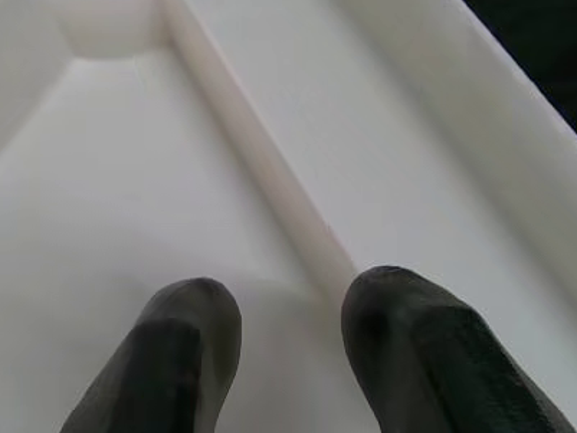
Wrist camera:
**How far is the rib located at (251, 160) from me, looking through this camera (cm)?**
13.7

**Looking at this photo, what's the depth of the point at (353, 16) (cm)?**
16.0

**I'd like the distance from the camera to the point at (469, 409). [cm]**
6.1

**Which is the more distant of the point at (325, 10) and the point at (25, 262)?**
point at (325, 10)

